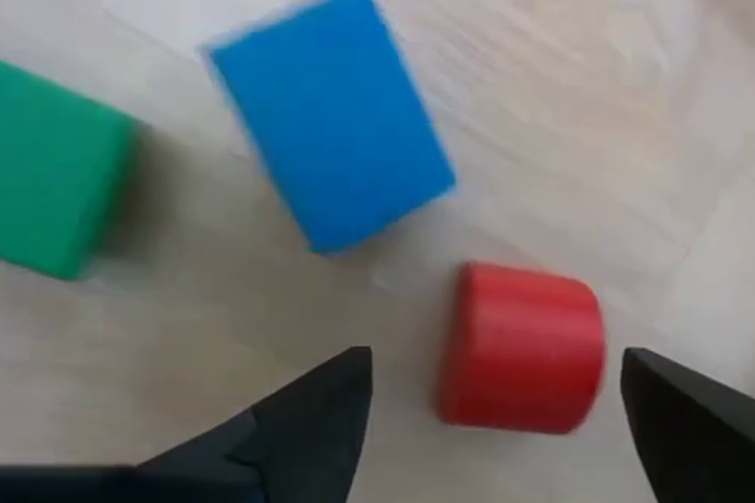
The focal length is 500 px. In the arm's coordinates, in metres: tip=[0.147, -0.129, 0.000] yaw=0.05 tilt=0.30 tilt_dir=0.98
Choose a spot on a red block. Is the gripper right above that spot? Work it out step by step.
Red block: pixel (525, 360)
Going straight down, the gripper lands at: (497, 365)
Error right in the image ~ 0.003 m
Error up in the image ~ 0.003 m
Image right, in the arm's axes = (cos(yaw), sin(yaw)) = (cos(0.05), sin(0.05)) = (0.999, 0.050)
Image up, in the arm's axes = (-sin(yaw), cos(yaw)) = (-0.050, 0.999)
Move = error right * image right + error up * image up = 0.003 * (0.999, 0.050) + 0.003 * (-0.050, 0.999) = (0.003, 0.003) m
Goal = tip + move = (0.147, -0.129) + (0.003, 0.003) = (0.150, -0.126) m
Length of the move = sqrt(0.003**2 + 0.003**2) = 0.004 m
Lined up (within 0.02 m)? 0.004 < 0.02, so yes
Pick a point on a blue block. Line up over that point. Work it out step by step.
Blue block: pixel (312, 71)
Going straight down, the gripper lands at: (497, 365)
Error right in the image ~ -0.037 m
Error up in the image ~ 0.057 m
Image right, in the arm's axes = (cos(yaw), sin(yaw)) = (cos(0.05), sin(0.05)) = (0.999, 0.050)
Image up, in the arm's axes = (-sin(yaw), cos(yaw)) = (-0.050, 0.999)
Move = error right * image right + error up * image up = -0.037 * (0.999, 0.050) + 0.057 * (-0.050, 0.999) = (-0.040, 0.055) m
Goal = tip + move = (0.147, -0.129) + (-0.040, 0.055) = (0.107, -0.074) m
Length of the move = sqrt((-0.040)**2 + 0.055**2) = 0.068 m
Already lined up (within 0.02 m)? 0.068 >= 0.02, so no
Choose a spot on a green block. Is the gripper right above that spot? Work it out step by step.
Green block: pixel (42, 140)
Going straight down, the gripper lands at: (497, 365)
Error right in the image ~ -0.080 m
Error up in the image ~ 0.044 m
Image right, in the arm's axes = (cos(yaw), sin(yaw)) = (cos(0.05), sin(0.05)) = (0.999, 0.050)
Image up, in the arm's axes = (-sin(yaw), cos(yaw)) = (-0.050, 0.999)
Move = error right * image right + error up * image up = -0.080 * (0.999, 0.050) + 0.044 * (-0.050, 0.999) = (-0.082, 0.040) m
Goal = tip + move = (0.147, -0.129) + (-0.082, 0.040) = (0.065, -0.089) m
Length of the move = sqrt((-0.082)**2 + 0.040**2) = 0.091 m
Lined up (within 0.02 m)? 0.091 >= 0.02, so no
